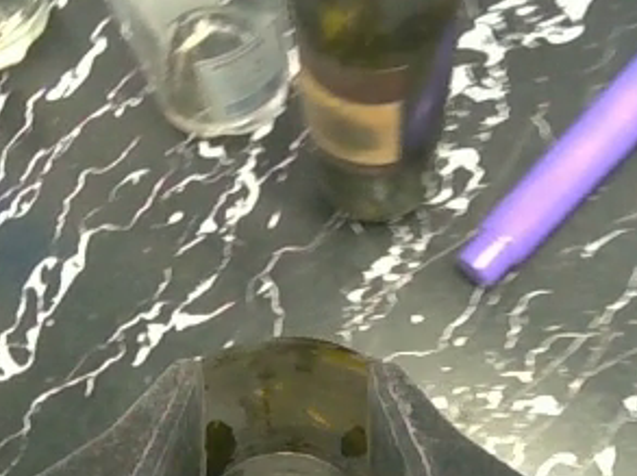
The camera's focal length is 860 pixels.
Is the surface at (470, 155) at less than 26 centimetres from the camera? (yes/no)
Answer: no
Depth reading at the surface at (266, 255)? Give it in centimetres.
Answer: 50.1 centimetres
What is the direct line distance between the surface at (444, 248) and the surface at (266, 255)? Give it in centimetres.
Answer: 10.4 centimetres
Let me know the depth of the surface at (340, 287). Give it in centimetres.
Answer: 49.1 centimetres
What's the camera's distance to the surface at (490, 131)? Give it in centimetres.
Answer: 52.0 centimetres
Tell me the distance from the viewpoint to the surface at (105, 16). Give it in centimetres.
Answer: 56.9 centimetres
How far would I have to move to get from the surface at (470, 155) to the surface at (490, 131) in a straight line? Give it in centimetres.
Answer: 2.0 centimetres
